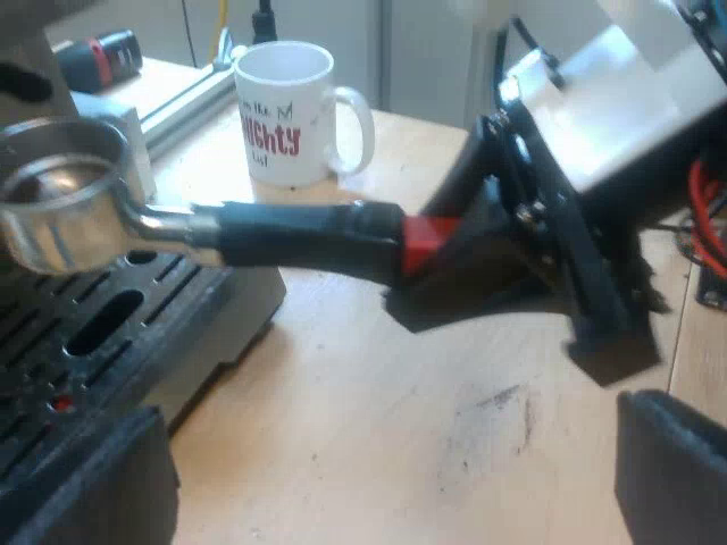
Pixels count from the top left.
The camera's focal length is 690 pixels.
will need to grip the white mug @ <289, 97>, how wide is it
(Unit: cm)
10.2 centimetres

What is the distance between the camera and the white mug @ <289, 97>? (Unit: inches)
21.0 inches

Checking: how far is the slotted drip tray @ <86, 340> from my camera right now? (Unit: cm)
38.4 centimetres

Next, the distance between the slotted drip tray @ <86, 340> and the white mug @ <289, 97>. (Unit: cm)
25.0 centimetres

